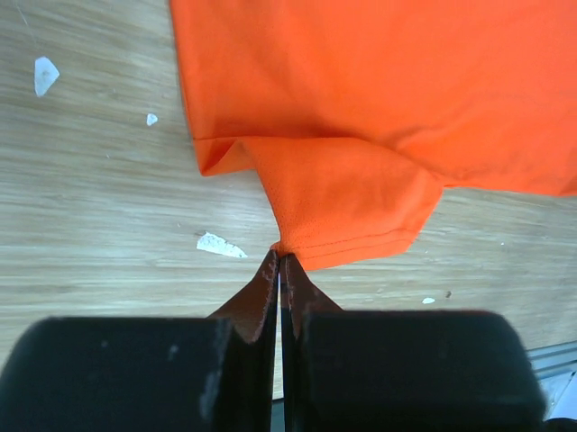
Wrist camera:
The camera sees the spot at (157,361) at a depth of 3.2 centimeters.
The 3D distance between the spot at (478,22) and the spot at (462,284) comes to 24.3 centimeters.
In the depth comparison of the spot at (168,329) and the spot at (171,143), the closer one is the spot at (168,329).
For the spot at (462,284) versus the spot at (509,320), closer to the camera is the spot at (462,284).
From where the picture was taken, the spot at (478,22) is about 25.0 centimeters away.
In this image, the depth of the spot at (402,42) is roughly 23.0 centimeters.
